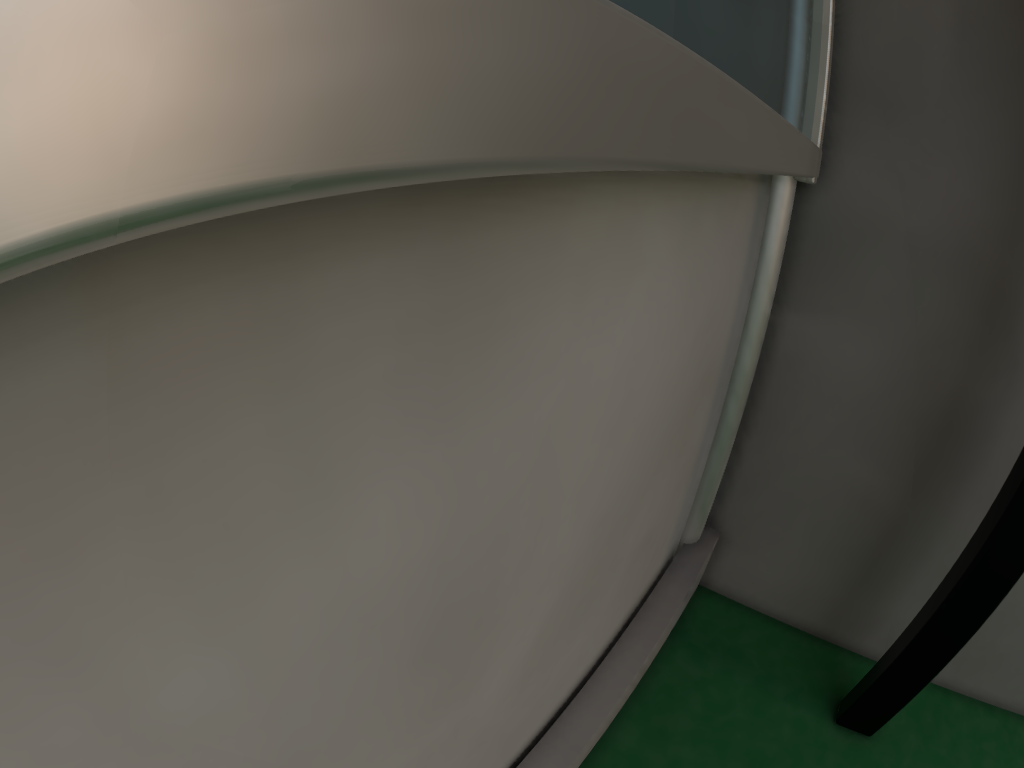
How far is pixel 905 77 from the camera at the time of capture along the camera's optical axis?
0.529 metres

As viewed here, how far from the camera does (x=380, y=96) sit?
0.225 ft

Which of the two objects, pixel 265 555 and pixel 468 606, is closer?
pixel 265 555

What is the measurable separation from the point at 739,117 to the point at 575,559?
374mm

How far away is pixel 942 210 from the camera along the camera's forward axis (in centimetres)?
57.3

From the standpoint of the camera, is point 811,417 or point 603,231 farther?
point 811,417

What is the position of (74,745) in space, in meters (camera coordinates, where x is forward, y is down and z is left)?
(0.100, 0.125, 0.151)

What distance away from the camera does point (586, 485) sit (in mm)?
396

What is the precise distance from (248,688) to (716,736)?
3.149 ft

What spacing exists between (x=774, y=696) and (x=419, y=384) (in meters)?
1.081

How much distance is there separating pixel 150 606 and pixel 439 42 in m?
0.170

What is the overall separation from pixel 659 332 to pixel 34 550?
423 mm

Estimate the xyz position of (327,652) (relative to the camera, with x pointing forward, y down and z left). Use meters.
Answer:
(0.202, 0.122, 0.084)

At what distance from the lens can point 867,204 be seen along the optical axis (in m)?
0.652

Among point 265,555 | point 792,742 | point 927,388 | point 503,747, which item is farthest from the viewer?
point 792,742

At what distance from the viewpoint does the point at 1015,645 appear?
24.72 inches

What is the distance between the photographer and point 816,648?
0.932 m

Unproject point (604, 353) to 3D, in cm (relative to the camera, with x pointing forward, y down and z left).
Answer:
(33.7, -2.0, -6.1)

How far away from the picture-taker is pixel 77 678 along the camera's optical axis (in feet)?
0.334

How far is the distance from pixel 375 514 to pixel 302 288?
0.102m

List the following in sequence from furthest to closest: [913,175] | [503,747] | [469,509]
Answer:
1. [913,175]
2. [503,747]
3. [469,509]

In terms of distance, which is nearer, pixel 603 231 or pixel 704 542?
pixel 603 231

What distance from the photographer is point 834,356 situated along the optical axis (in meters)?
0.776
